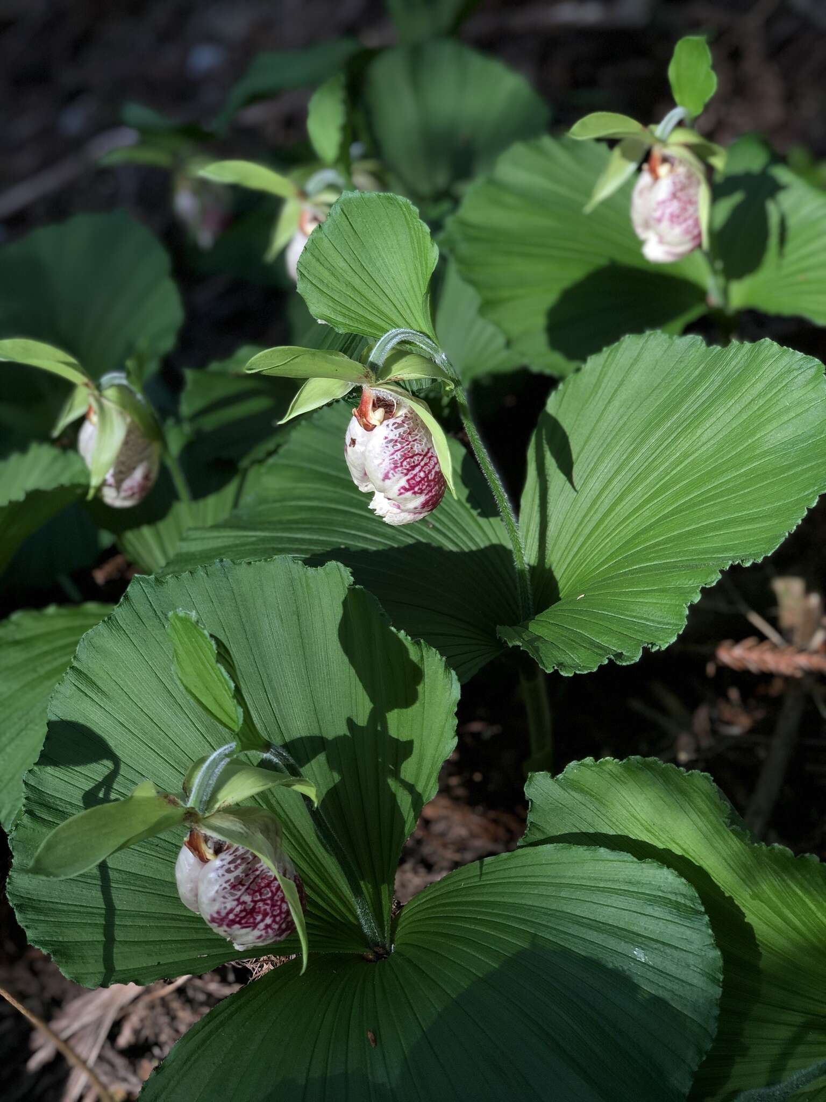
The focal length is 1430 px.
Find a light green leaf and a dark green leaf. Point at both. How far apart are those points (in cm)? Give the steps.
Light green leaf: pixel (158, 733), depth ≈ 47.9 cm
Dark green leaf: pixel (484, 995), depth ≈ 43.3 cm
Gap across the image ≈ 13.0 cm
Depth gap = 47.9 − 43.3 = 4.6 cm
Straight-line distance = √(gap across the image² + depth gap²) = √(13.0² + 4.6²) = 13.8 cm
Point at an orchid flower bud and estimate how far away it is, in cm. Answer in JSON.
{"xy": [393, 458], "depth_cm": 46.7}
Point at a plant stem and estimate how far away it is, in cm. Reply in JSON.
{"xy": [500, 505], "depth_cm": 50.7}
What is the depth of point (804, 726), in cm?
62.6
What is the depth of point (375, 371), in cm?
46.2
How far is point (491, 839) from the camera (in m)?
0.605
